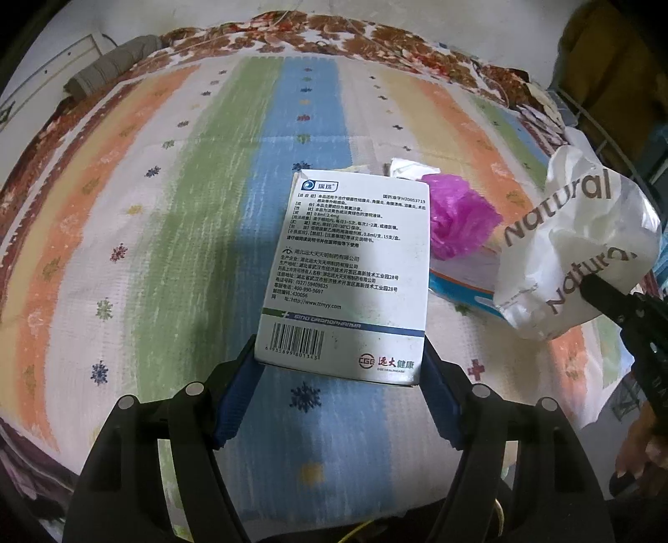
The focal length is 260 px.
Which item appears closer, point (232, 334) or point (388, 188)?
point (388, 188)

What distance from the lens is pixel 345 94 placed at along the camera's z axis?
377mm

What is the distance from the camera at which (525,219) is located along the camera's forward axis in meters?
0.118

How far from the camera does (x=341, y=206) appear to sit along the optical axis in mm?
119

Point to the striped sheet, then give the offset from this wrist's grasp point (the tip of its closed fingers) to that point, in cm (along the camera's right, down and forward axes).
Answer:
(175, 217), offset (-16.2, -9.3, 8.5)

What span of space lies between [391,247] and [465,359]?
0.479 ft

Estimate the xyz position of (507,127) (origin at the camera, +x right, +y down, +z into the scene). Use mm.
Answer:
(462, -405, 498)

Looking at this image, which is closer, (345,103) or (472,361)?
(472,361)

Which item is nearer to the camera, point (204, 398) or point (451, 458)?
point (204, 398)

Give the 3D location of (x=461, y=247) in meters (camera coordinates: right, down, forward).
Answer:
(0.118, -0.027, 0.224)

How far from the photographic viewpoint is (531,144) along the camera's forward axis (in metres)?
0.490

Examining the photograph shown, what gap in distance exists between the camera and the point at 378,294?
10.5 centimetres

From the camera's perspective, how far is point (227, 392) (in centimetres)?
7.4

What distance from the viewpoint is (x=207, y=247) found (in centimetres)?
20.8

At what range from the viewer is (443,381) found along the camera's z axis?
0.079 metres

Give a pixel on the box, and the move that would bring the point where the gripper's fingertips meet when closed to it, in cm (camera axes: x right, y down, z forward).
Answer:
(347, 276), offset (0.4, -3.5, -2.2)

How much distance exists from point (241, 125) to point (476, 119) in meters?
0.518

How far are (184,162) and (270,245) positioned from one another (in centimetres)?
17.4

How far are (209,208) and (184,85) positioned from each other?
1.342ft
